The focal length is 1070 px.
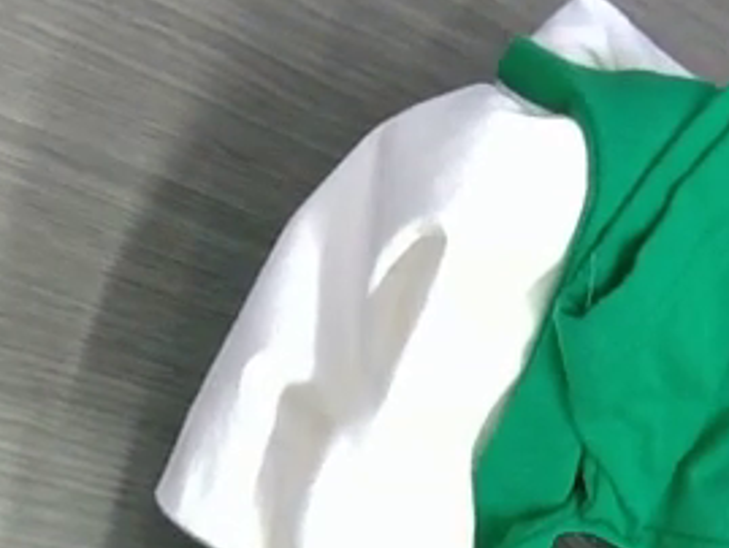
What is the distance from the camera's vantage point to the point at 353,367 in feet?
0.73

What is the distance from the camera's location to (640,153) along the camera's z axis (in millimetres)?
247

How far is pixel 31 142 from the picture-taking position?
293mm

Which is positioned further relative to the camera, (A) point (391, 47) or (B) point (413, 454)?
(A) point (391, 47)

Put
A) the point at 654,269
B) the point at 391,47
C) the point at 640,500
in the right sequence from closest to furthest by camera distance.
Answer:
the point at 654,269, the point at 640,500, the point at 391,47

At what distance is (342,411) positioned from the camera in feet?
0.73

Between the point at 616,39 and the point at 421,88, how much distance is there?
0.07 meters

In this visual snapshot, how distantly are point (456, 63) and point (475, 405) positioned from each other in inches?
6.20

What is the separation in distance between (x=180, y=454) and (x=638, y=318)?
10.9 cm

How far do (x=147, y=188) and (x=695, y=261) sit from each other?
0.15 m

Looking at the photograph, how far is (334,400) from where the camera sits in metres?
0.22

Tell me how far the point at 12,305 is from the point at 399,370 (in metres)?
0.13

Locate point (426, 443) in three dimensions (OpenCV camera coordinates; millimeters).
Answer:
(13, 37, 228)

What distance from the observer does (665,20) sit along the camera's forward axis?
406 mm

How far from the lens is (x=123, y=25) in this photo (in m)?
0.30

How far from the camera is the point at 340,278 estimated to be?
232 mm

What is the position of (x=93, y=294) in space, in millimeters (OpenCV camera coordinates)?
(-78, 6, 304)

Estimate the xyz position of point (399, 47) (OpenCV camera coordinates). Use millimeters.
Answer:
(10, -71, 350)

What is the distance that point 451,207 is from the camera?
220mm

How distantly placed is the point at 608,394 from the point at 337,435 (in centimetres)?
7.0

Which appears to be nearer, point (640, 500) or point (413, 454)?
point (413, 454)

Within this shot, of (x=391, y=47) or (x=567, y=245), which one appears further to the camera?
(x=391, y=47)

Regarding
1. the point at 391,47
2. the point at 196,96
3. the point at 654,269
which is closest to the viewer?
the point at 654,269
